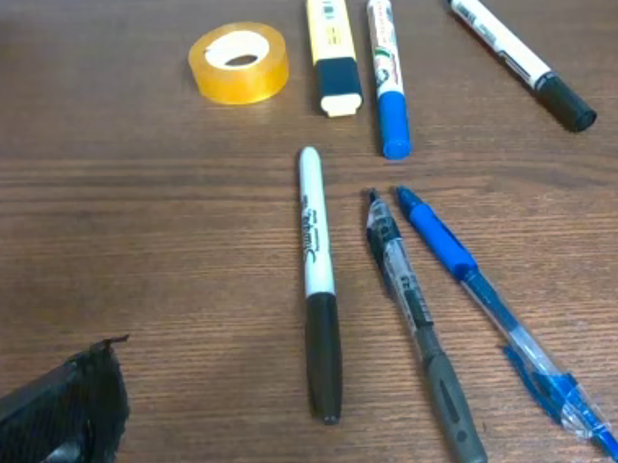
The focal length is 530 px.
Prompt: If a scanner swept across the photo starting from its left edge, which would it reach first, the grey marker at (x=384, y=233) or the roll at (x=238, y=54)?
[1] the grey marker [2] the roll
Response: [2]

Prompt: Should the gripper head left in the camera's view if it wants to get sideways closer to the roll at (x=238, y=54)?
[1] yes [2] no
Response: [1]

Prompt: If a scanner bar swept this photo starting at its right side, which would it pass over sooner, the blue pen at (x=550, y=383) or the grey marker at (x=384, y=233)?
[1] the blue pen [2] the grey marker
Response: [1]

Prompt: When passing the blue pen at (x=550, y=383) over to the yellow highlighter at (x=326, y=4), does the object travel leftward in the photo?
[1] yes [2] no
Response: [1]

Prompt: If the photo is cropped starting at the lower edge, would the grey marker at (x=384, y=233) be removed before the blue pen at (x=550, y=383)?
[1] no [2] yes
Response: [1]

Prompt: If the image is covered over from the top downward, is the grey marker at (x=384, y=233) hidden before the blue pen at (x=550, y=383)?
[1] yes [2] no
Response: [1]

